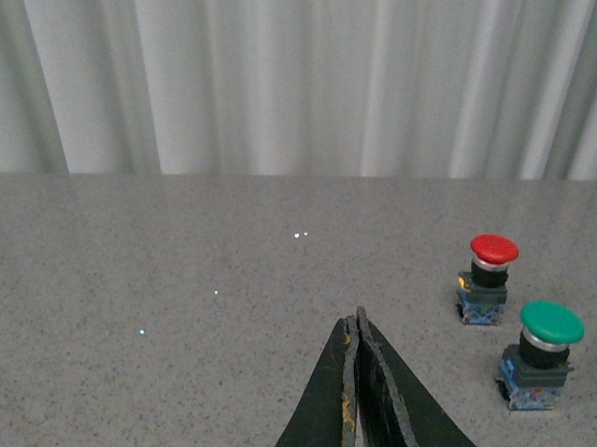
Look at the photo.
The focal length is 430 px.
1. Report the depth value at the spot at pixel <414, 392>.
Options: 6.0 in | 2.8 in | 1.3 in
2.8 in
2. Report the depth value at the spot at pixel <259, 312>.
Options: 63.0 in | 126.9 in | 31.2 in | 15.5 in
15.5 in
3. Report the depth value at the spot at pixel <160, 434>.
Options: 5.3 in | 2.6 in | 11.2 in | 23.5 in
11.2 in
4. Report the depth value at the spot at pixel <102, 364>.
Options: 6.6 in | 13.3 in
13.3 in
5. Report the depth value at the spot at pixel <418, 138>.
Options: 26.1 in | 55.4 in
26.1 in
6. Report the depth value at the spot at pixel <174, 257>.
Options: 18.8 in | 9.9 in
18.8 in
